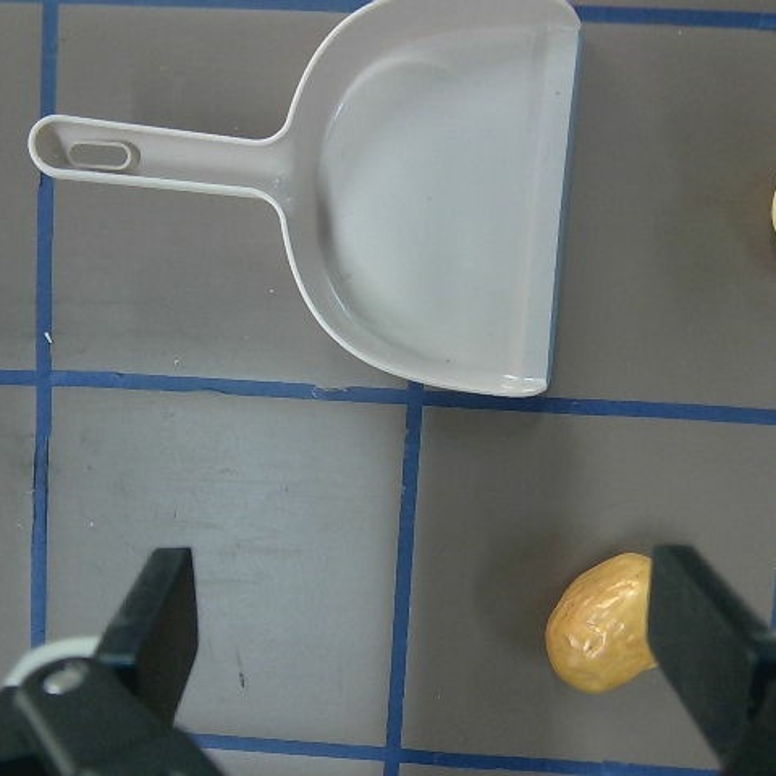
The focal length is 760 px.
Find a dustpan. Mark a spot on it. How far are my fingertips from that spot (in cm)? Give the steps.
Where the fingertips would meet: at (421, 569), depth: about 15.9 cm
Dustpan: at (443, 212), depth: about 46.1 cm
Forward = object depth - fingertip depth = 46.1 - 15.9 = 30.2 cm
Right of the fingertips: about 3.5 cm
Down from the fingertips: about -14.4 cm
Straight-line distance = sqrt(forward^2 + right^2 + down^2) = sqrt(30.2^2 + 3.5^2 + (-14.4)^2) = 33.6 cm
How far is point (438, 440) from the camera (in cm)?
48.1
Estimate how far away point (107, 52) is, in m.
0.472
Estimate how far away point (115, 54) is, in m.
0.472
